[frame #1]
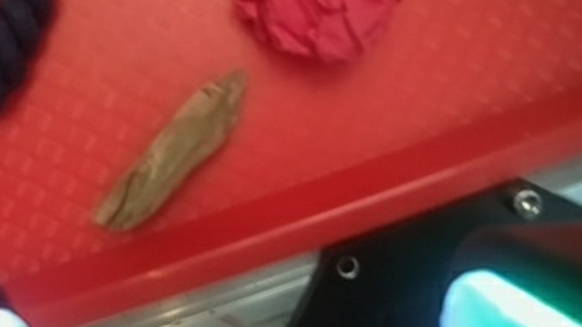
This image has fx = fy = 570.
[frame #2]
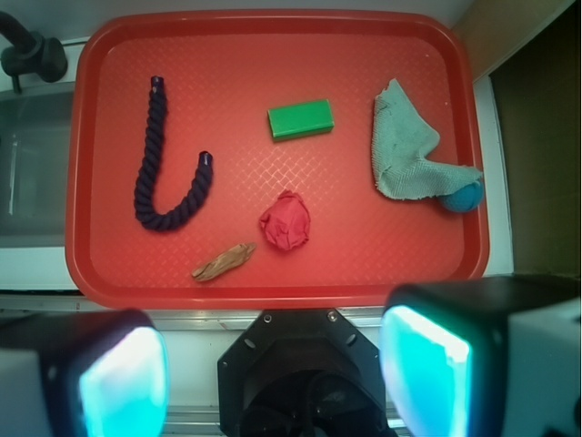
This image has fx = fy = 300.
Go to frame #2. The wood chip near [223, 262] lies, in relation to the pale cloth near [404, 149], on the left side of it in the image.
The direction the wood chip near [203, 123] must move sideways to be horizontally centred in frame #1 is right.
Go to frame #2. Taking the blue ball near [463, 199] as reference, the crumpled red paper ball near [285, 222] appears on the left side in the photo.
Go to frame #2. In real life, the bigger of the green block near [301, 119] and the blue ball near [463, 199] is the green block.
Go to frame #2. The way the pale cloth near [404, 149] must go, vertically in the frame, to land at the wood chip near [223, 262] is down.
